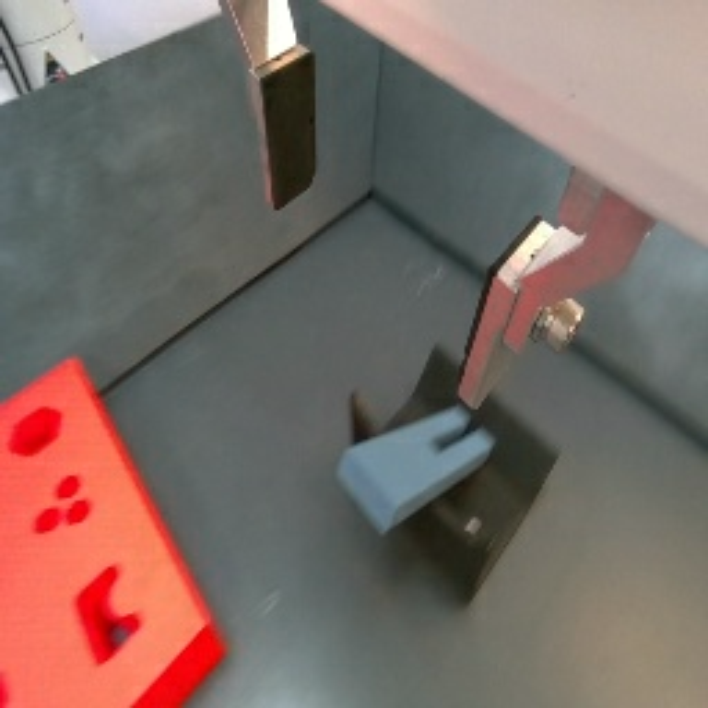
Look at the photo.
the spot at (147, 253) camera range - 17.0 inches
the spot at (687, 571) depth value - 12.3 inches
which farther the spot at (435, 493) or the spot at (474, 468) - the spot at (474, 468)
the spot at (230, 341) depth from viewpoint - 17.6 inches
the spot at (347, 241) distance to camera - 20.6 inches
the spot at (499, 554) observed depth - 12.6 inches
